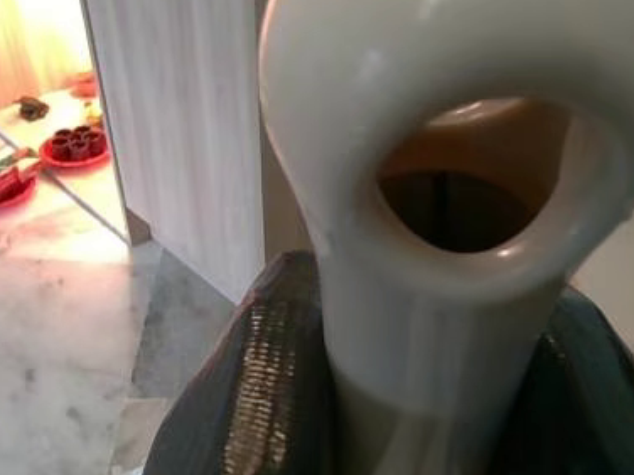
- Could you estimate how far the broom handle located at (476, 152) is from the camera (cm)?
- 6.6 centimetres or so.
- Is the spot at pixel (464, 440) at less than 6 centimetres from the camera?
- No
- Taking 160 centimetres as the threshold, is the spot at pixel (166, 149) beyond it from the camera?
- No
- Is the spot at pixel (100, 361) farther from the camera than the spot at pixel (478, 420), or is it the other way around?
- I'd go with the spot at pixel (100, 361).
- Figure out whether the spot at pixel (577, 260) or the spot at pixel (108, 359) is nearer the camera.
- Looks like the spot at pixel (577, 260).
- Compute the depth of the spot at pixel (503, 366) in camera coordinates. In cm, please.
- The depth is 6.5 centimetres.
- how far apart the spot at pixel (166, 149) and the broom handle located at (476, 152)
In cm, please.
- It's about 99.0 centimetres.
